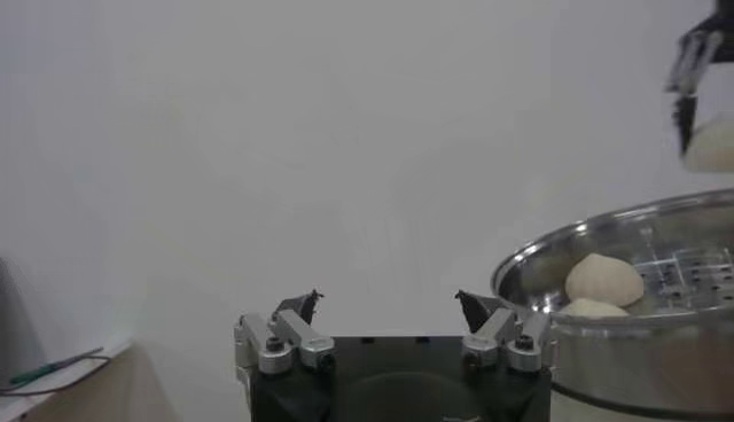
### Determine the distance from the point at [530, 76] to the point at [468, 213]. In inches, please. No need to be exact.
10 in.

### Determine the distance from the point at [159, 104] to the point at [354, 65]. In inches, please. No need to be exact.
14 in.

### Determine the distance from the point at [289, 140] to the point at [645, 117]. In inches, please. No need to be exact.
24 in.

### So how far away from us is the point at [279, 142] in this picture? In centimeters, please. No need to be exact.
66 cm.

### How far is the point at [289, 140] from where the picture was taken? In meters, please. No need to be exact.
0.66 m.

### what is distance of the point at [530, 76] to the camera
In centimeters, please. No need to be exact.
64 cm.

